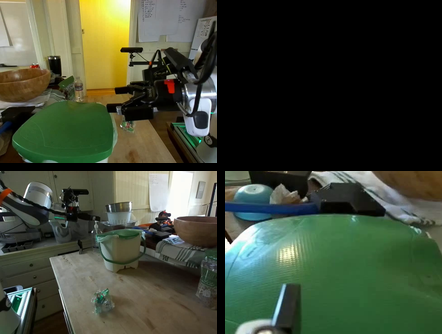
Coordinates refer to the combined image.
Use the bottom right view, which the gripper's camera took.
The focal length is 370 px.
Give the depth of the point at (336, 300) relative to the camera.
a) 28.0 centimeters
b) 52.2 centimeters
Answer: a
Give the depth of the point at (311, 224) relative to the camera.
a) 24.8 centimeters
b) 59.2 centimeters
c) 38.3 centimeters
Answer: c
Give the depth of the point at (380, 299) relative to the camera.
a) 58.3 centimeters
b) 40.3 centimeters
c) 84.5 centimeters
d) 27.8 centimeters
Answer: d
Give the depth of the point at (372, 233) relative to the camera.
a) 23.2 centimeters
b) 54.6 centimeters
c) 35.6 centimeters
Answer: c
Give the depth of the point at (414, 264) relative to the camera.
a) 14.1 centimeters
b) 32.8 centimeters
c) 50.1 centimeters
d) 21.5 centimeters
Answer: b
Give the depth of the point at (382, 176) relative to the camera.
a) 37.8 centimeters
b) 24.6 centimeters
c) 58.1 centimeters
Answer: c
